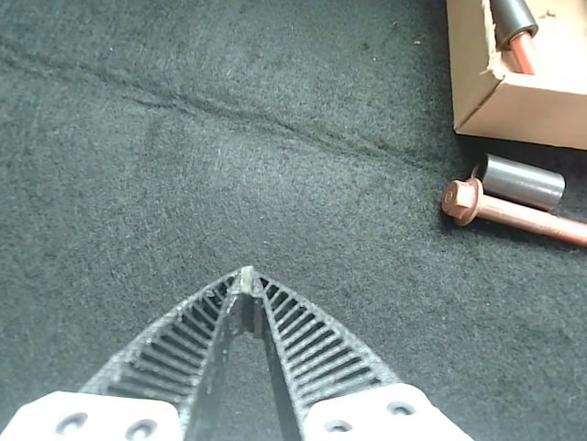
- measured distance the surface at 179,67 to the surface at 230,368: 125 millimeters
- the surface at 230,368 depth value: 150 millimeters
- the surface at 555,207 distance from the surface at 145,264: 173 millimeters
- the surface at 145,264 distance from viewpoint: 156 millimeters
